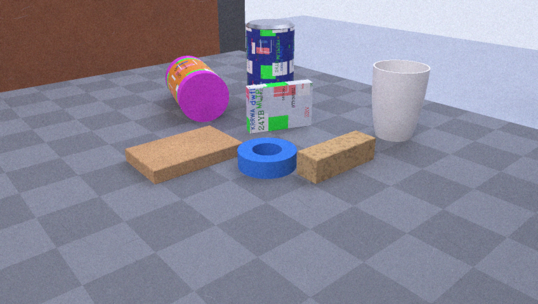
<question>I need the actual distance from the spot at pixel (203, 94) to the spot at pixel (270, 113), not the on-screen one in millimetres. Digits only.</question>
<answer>95</answer>
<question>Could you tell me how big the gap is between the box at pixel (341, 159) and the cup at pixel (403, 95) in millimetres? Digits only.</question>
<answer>48</answer>
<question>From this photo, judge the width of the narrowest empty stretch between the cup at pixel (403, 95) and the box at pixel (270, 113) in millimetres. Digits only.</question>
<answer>73</answer>
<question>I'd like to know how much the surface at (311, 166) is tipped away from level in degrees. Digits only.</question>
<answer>90</answer>
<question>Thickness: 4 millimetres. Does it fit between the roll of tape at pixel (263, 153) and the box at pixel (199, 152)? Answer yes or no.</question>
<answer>yes</answer>
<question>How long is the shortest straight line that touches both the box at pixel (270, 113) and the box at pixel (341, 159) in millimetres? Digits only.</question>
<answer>91</answer>
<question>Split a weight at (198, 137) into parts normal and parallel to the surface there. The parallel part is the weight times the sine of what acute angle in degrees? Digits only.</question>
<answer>0</answer>
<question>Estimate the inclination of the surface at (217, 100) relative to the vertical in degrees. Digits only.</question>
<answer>0</answer>
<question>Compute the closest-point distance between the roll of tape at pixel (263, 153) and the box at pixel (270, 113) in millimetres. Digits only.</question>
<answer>59</answer>
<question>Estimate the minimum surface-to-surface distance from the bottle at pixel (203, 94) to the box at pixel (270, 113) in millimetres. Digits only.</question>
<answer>49</answer>
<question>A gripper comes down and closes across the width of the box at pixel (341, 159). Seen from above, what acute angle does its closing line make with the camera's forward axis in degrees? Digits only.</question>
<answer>39</answer>
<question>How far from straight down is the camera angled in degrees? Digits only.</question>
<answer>65</answer>
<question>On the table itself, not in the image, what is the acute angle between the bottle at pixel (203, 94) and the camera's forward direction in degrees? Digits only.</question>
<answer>21</answer>
